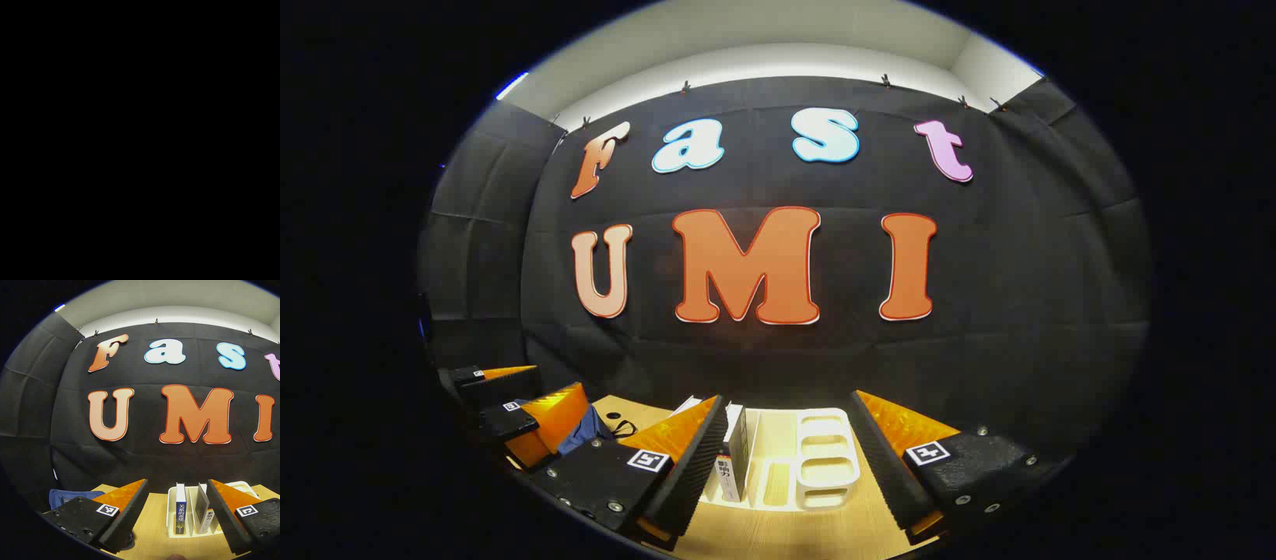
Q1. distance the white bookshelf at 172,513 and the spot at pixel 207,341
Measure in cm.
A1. 113.3cm

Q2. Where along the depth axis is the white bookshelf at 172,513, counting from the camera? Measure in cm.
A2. 43.3cm

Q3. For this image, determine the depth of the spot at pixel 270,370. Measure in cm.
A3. 41.4cm

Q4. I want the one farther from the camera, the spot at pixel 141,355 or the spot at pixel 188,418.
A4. the spot at pixel 141,355

